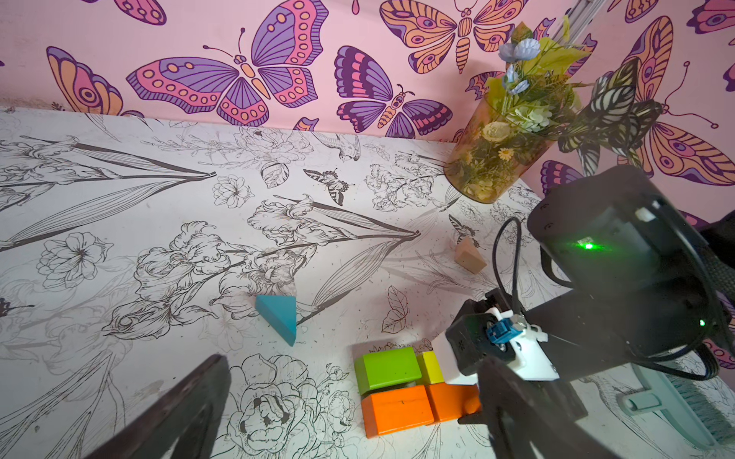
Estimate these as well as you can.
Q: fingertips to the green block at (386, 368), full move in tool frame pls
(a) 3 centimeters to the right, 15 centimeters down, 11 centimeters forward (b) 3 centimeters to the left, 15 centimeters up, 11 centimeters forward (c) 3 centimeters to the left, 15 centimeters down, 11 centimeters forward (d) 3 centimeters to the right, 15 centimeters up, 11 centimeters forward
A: (a)
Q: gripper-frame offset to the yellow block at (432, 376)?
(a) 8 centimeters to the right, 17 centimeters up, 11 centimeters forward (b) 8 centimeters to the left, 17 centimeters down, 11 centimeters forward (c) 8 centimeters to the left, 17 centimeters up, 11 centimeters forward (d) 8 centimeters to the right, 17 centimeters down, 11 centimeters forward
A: (d)
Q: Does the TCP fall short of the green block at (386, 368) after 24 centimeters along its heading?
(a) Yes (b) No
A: (b)
